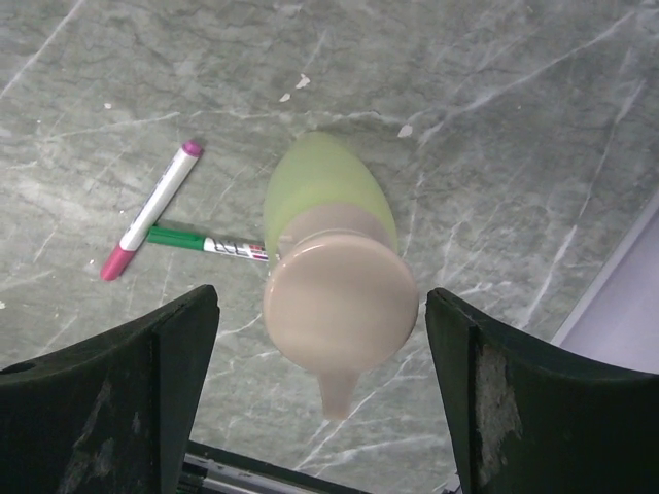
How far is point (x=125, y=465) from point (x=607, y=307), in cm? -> approx 37.6 cm
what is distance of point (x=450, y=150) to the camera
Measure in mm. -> Around 289 mm.
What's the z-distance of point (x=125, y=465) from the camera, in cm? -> Point (x=125, y=465) sits about 7.9 cm away.
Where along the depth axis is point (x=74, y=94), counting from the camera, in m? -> 0.264 m, roughly.
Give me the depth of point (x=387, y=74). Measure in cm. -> Roughly 27.0 cm.
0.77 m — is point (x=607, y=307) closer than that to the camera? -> yes
